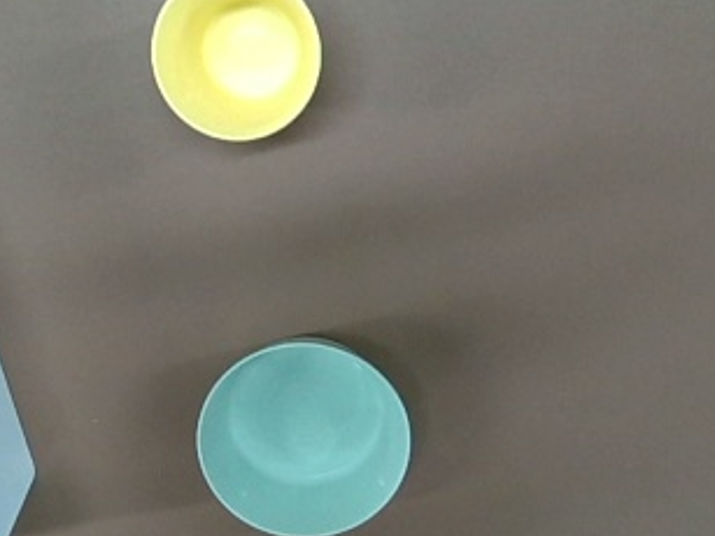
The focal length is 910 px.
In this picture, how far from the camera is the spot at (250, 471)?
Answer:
Roughly 54.1 centimeters
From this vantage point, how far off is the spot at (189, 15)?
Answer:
Roughly 45.6 centimeters
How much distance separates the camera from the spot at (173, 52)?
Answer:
Roughly 45.5 centimeters
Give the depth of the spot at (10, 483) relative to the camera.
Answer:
Roughly 50.2 centimeters
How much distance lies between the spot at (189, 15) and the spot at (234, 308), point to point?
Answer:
Roughly 16.7 centimeters
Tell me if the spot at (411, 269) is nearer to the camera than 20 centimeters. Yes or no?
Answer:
No
